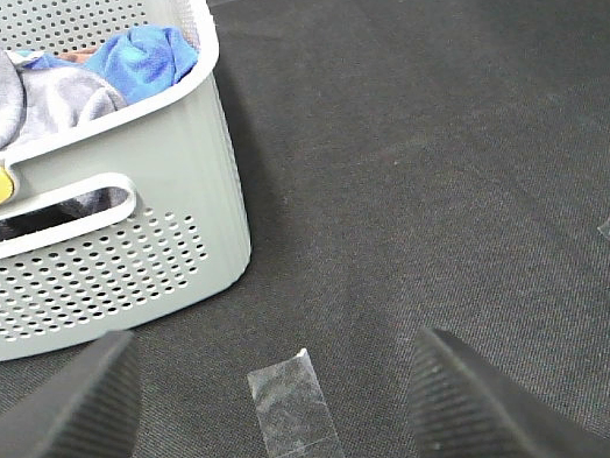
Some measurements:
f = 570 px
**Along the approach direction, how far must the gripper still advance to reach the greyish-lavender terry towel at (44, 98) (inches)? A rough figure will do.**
16 inches

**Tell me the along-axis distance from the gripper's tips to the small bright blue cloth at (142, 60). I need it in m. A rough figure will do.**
0.43 metres

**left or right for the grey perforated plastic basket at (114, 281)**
left

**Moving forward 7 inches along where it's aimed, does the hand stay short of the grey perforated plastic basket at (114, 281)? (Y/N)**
Y

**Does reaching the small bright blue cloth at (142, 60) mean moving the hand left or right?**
left

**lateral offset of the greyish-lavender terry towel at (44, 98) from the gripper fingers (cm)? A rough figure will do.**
19 centimetres to the left

